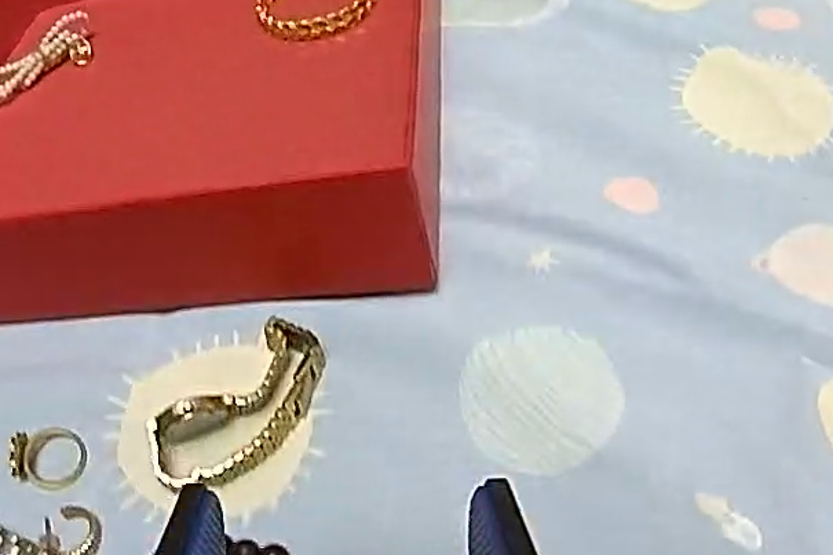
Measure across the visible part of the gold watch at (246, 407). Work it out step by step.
True span ~ 6.1 cm
Edge pixels: (161, 478), (321, 347)
Span in the image = sqrt((321 - 161)**2 + (478 - 347)**2) = 207 px
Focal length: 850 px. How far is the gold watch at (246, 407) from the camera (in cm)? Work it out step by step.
Distance = focal length * true span / span in the image = 850 * 6.1 / 207 = 25.0 cm
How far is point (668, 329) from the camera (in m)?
0.234
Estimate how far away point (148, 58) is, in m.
0.391
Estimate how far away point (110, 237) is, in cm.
25.1
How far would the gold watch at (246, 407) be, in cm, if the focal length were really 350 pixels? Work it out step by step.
Distance = focal length * true span / span in the image = 350 * 6.1 / 207 = 10.3 cm
